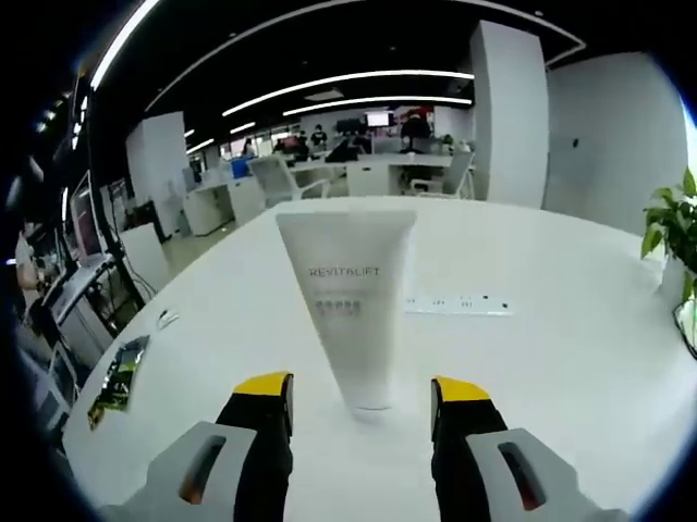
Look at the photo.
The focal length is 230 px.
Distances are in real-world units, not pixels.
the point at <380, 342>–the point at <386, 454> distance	5 inches
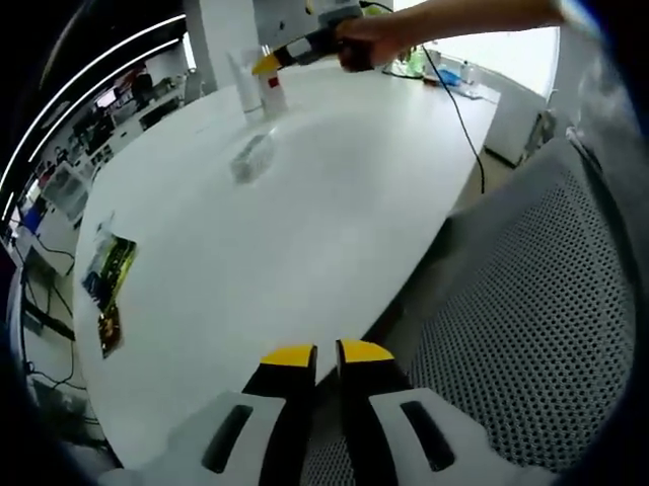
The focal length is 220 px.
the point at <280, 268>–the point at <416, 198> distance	7 inches
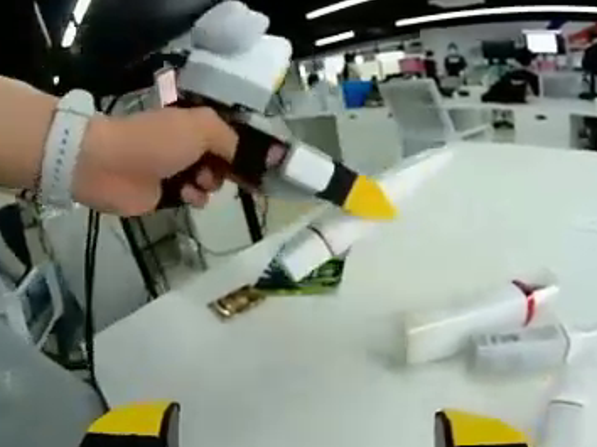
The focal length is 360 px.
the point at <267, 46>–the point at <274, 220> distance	107 inches
